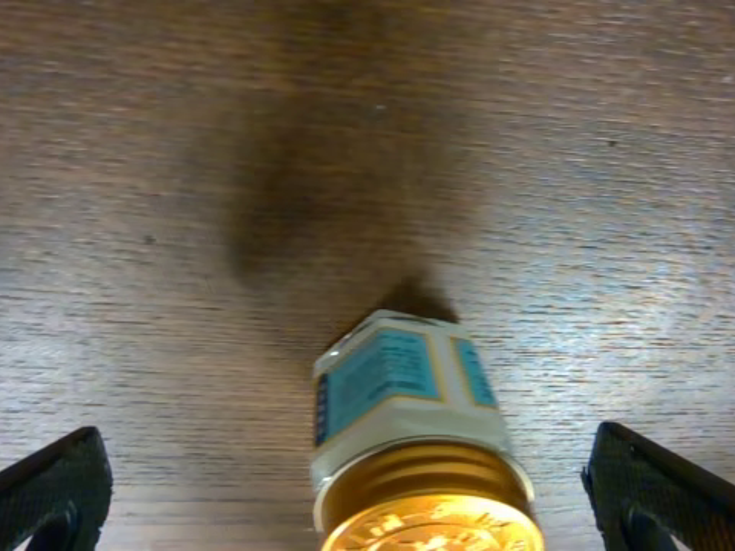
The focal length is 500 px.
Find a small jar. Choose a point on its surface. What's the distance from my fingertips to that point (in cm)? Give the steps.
Where the fingertips would meet: at (348, 452), depth ≈ 9.5 cm
Small jar: at (421, 482), depth ≈ 7.9 cm
Ahead = object depth - fingertip depth = 7.9 - 9.5 = -1.6 cm
Right of the fingertips ≈ 1.2 cm
Down from the fingertips ≈ -0.1 cm
Total distance = √(ahead² + right² + down²) = √((-1.6)² + 1.2² + (-0.1)²) = 2.0 cm
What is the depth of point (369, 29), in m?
0.091
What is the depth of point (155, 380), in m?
0.131
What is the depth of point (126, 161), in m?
0.102
